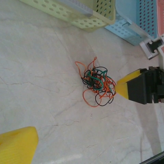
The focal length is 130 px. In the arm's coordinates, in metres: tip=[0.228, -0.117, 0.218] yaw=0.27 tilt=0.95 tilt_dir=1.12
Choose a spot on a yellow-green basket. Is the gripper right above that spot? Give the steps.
Yellow-green basket: pixel (80, 14)
Where the gripper would land: (26, 119)
Offset right in the picture: about 0.064 m
Offset up in the picture: about 0.210 m
Picture right, in the arm's axes = (cos(yaw), sin(yaw)) = (cos(0.27), sin(0.27)) = (0.964, 0.267)
Picture up, in the arm's axes = (-sin(yaw), cos(yaw)) = (-0.267, 0.964)
Move = offset right * picture right + offset up * picture up = 0.064 * (0.964, 0.267) + 0.210 * (-0.267, 0.964) = (0.006, 0.220) m
Goal = tip + move = (0.228, -0.117) + (0.006, 0.220) = (0.234, 0.103) m
Distance to move = sqrt(0.006^2 + 0.220^2) = 0.220 m
Lined up (within 0.02 m)? 0.220 >= 0.02, so no
